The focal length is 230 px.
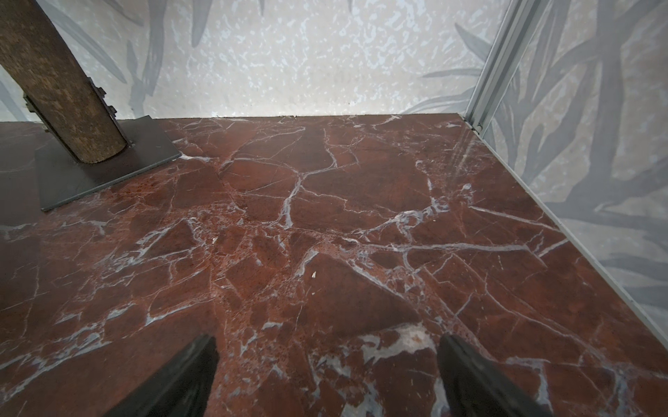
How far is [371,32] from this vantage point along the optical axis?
0.358 metres

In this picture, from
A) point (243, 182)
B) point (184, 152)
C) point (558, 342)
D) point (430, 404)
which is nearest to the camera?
point (430, 404)

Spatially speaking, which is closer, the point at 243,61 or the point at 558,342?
the point at 558,342

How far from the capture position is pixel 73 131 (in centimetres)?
26.9

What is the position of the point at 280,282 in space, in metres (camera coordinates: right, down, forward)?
(-0.039, 0.057, 0.197)

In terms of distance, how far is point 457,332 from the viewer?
0.562ft

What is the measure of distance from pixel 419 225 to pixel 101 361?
0.892ft

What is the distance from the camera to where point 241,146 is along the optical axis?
0.334 m

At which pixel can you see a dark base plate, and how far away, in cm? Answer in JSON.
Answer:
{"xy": [101, 176], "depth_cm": 28.3}

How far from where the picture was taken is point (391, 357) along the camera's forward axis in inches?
6.33

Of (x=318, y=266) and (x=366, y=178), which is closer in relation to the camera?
(x=318, y=266)

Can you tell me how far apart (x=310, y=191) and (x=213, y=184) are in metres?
0.118

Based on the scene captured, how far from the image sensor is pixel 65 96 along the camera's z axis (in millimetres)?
248

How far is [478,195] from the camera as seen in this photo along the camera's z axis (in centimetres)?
26.9

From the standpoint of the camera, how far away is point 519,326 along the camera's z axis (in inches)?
6.87

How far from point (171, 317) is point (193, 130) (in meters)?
0.281

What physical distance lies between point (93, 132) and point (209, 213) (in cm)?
17.9

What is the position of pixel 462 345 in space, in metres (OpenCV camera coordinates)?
(0.048, 0.045, 0.082)
